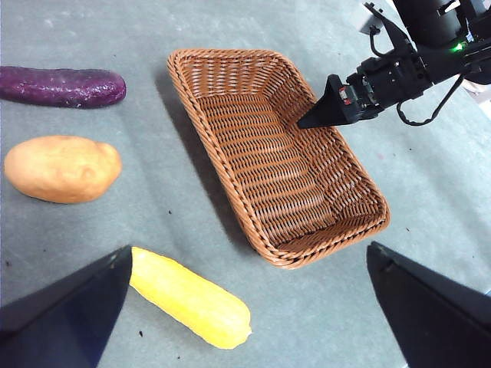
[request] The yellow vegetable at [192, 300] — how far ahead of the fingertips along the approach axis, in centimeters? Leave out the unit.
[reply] 13.7
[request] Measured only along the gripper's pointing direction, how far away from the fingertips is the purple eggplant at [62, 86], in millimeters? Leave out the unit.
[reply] 279
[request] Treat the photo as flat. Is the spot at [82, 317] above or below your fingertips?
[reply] Below
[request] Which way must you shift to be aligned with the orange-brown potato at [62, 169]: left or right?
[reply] left
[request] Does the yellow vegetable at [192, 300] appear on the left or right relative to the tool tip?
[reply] left
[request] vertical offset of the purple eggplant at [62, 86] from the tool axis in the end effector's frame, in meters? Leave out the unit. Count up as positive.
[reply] 0.039
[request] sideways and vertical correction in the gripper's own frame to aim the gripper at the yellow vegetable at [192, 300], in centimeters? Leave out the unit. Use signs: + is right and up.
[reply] (-5.0, -12.4)
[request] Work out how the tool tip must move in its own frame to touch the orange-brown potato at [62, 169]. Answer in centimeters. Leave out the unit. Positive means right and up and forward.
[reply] (-16.0, -2.1, 17.6)
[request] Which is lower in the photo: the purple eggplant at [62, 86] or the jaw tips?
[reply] The jaw tips
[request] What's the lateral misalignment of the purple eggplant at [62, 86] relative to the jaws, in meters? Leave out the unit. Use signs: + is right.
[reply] -0.201
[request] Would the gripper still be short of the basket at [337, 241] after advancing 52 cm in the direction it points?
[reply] No
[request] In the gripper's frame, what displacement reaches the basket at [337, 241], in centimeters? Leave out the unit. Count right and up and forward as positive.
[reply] (8.9, -11.3, 21.5)
